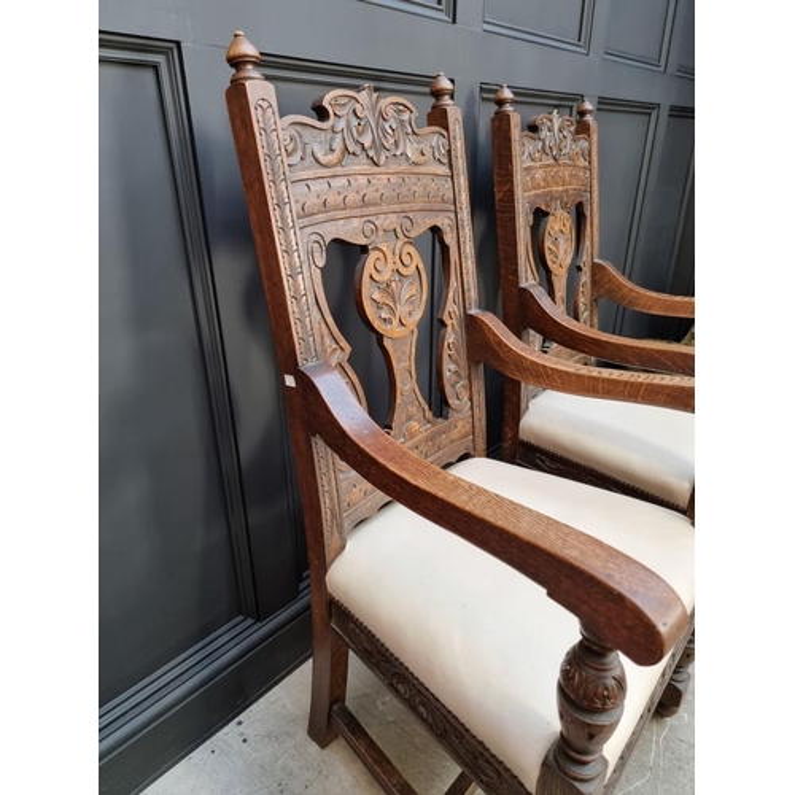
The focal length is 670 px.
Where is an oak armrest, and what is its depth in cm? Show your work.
Location: (504, 528)
Endpoints: (298, 385), (676, 639)
Span in pixels = √((676 - 298)² + (639 - 385)²) = 455 px
Physical span ≈ 48.9 cm
Depth = focal length × physical span / span in pixels = 670 × 48.9 / 455 = 72.0 cm
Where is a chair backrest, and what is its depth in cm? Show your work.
Location: (390, 272)
Endpoints: (333, 91), (385, 496)
Span in pixels = √((385 - 333)² + (496 - 91)²) = 408 px
Physical span ≈ 62.1 cm
Depth = focal length × physical span / span in pixels = 670 × 62.1 / 408 = 102.0 cm
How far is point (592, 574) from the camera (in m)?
0.659
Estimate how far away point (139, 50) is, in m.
0.901
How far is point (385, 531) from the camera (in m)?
1.035
